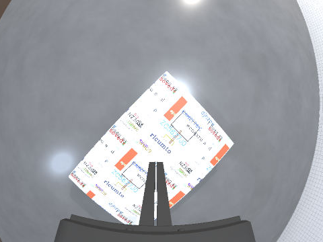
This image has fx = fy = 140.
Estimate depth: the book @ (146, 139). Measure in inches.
7.3 in or so.

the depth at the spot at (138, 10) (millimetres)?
The camera is 205 mm from the spot at (138, 10).

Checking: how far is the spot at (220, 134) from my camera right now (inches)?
Its depth is about 7.8 in.

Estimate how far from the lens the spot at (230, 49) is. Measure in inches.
About 8.9 in.

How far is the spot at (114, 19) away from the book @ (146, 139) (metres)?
Roughly 0.214 m.

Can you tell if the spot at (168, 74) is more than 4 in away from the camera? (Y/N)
Y

